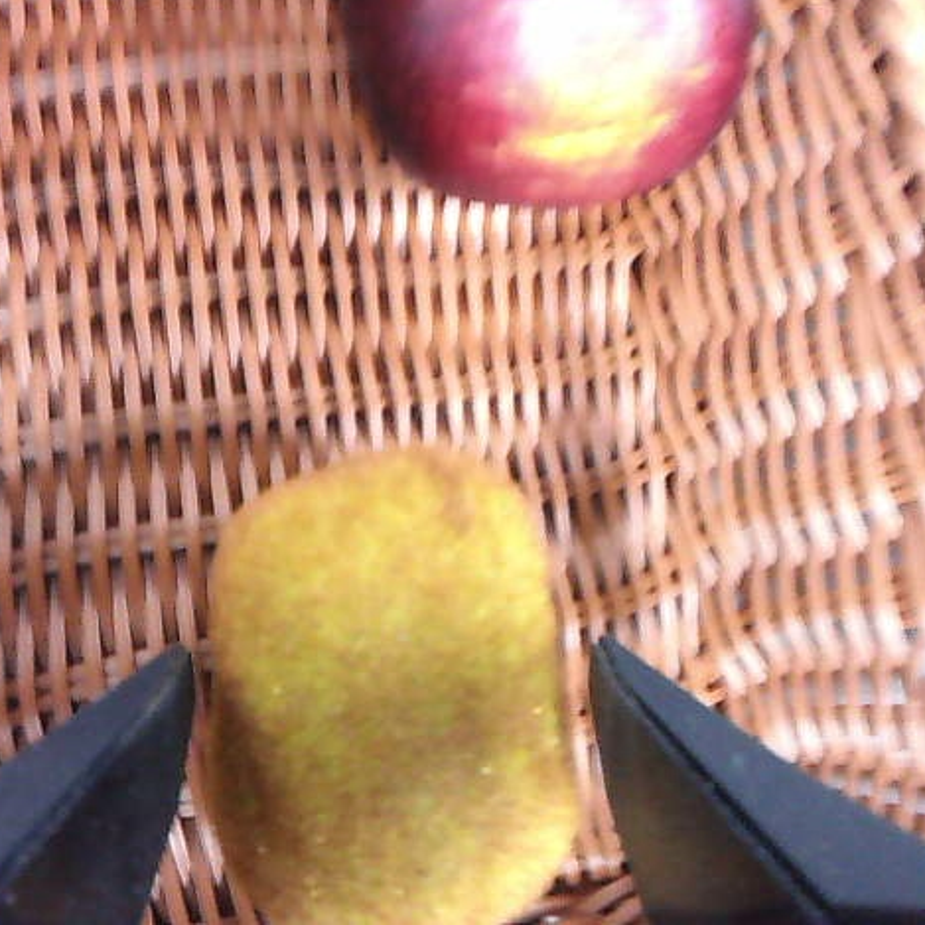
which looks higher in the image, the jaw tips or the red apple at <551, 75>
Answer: the red apple at <551, 75>
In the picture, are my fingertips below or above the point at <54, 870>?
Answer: above
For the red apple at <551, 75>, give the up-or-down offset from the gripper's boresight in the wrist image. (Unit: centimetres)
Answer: 7.7 up
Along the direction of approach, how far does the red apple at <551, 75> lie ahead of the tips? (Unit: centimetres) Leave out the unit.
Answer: 3.8
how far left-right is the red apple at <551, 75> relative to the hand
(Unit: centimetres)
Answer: 2.2 right
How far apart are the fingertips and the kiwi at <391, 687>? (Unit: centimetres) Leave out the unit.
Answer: 0.9
